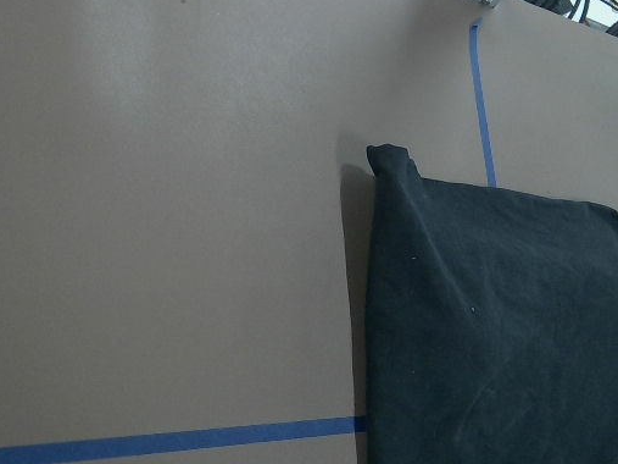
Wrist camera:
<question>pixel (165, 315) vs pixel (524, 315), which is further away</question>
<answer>Pixel (524, 315)</answer>
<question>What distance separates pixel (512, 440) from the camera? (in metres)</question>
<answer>Around 0.424 metres</answer>
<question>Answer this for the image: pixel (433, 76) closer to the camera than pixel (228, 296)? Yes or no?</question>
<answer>No</answer>
